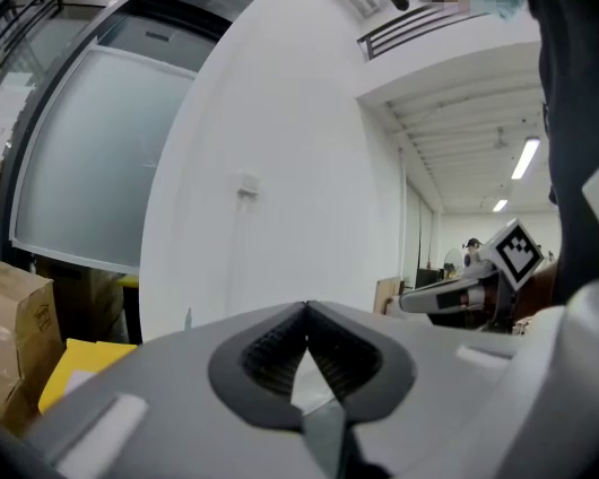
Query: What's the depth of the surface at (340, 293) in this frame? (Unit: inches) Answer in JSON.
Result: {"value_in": 43.0}
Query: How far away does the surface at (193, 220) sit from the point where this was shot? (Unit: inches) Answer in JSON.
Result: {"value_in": 21.9}
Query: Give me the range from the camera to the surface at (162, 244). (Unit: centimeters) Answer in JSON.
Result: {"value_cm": 48.9}
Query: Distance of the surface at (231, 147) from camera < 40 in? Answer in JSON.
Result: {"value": true}
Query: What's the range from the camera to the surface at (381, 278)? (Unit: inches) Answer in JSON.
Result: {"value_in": 57.6}
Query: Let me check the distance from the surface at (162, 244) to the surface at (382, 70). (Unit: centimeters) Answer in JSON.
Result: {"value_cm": 186.5}
